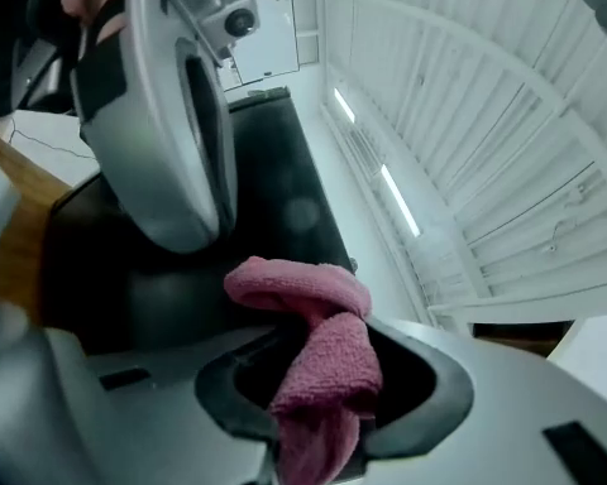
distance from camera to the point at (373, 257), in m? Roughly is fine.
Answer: I'd estimate 3.57 metres.
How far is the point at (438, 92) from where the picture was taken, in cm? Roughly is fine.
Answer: About 140 centimetres from the camera.
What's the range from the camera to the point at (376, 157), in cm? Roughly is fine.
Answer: It's 321 centimetres away.
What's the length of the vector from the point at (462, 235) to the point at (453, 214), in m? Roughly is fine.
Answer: About 0.30 metres, straight-line.
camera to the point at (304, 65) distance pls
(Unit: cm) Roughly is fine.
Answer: It's roughly 331 centimetres from the lens.
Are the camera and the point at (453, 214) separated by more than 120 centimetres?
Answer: Yes.
